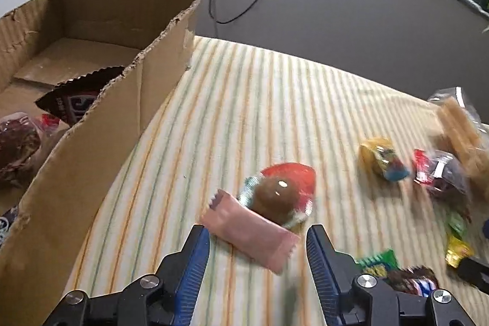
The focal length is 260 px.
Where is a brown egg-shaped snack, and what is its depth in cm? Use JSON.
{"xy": [276, 195], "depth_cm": 13.8}
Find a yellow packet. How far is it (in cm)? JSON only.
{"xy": [458, 249], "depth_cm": 15.2}
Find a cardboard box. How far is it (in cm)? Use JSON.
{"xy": [72, 31], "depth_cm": 19.4}
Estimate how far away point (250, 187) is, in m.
0.151
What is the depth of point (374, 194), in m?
0.172
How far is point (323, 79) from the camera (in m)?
0.245
